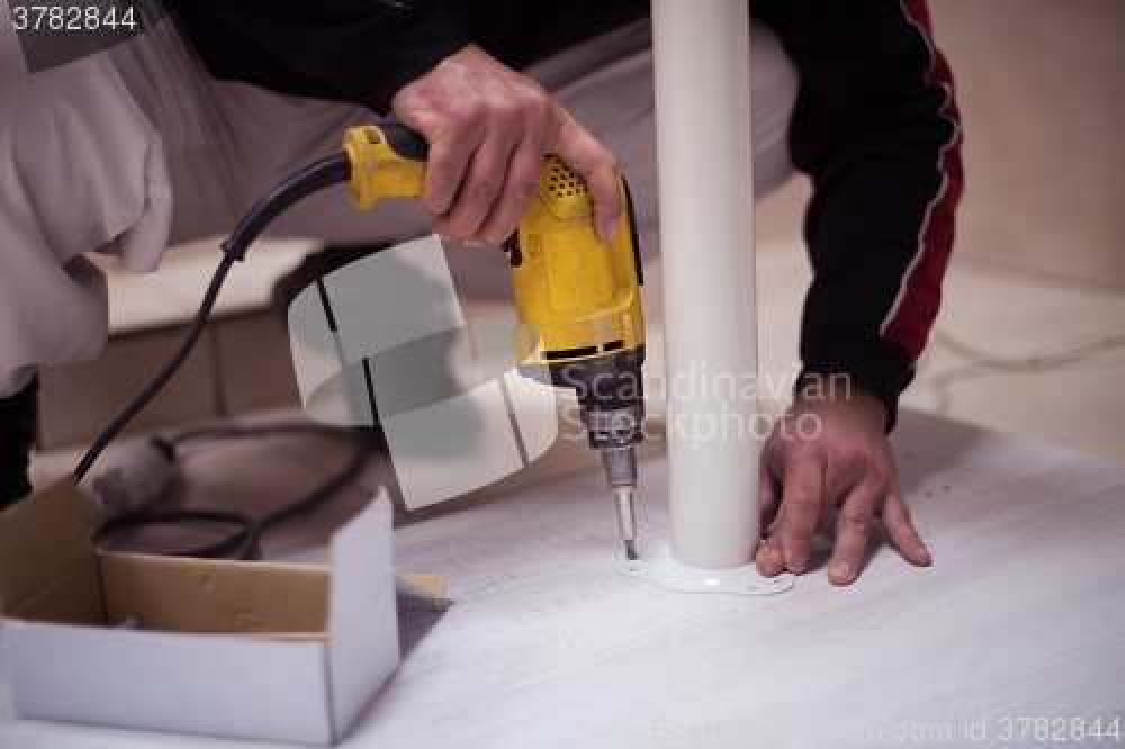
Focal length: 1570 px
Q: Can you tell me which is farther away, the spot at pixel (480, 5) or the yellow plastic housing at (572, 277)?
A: the spot at pixel (480, 5)
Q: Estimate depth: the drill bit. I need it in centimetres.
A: 95.3 cm
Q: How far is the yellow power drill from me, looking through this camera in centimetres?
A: 91.0 cm
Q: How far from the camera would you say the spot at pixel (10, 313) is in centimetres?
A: 98.1 cm
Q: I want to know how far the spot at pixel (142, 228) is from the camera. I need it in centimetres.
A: 101.4 cm
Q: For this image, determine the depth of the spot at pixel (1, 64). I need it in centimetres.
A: 98.1 cm
